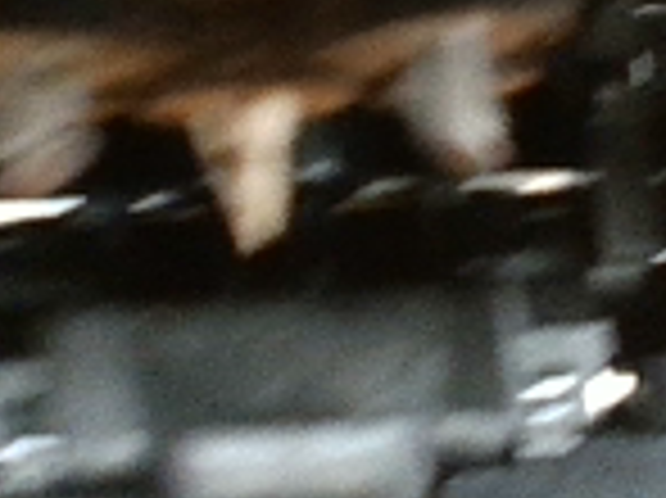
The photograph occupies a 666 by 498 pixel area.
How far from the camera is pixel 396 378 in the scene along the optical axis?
89mm

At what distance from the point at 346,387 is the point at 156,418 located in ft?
0.040

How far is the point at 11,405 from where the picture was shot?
4.54 inches

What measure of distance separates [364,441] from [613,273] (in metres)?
0.032

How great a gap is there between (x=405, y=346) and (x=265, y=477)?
1.07 inches

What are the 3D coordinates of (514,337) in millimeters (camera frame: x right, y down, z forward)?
(12, 6, 90)

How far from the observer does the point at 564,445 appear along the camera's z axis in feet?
0.388

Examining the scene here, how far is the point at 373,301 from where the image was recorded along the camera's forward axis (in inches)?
3.56

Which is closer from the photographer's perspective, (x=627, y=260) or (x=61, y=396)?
(x=61, y=396)

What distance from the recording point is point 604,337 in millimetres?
111

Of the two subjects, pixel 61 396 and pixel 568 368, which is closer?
pixel 61 396

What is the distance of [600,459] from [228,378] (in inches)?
1.65

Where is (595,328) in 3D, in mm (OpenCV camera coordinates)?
(21, 6, 111)

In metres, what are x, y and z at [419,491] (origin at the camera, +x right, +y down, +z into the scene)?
(0.007, 0.020, 0.115)

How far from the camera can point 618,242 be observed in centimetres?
12.9

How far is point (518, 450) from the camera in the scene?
118 mm

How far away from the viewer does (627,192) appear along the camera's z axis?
128mm

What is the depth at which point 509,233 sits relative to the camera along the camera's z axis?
0.129 m
